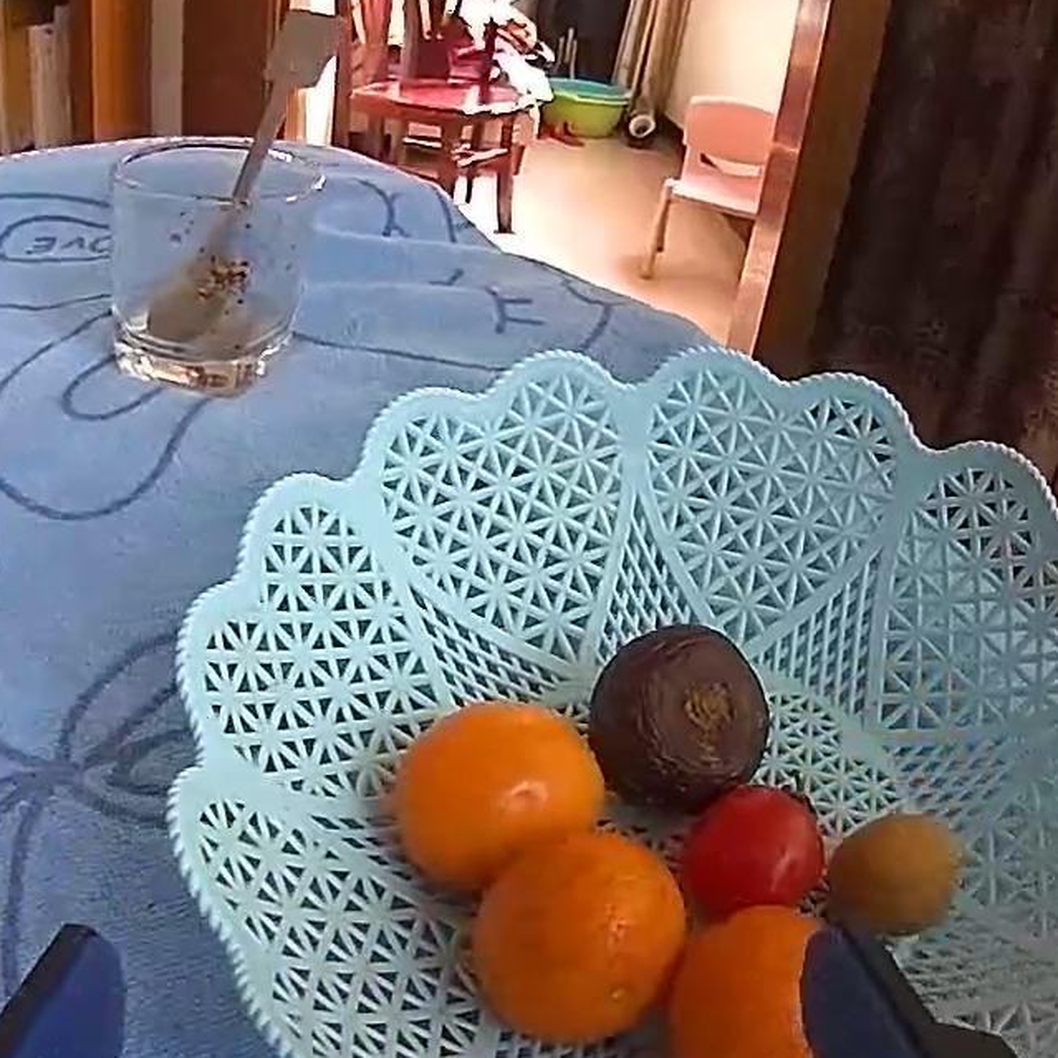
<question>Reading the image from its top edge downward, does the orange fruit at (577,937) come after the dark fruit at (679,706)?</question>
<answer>Yes.</answer>
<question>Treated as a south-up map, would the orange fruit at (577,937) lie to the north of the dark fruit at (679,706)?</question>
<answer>Yes.</answer>
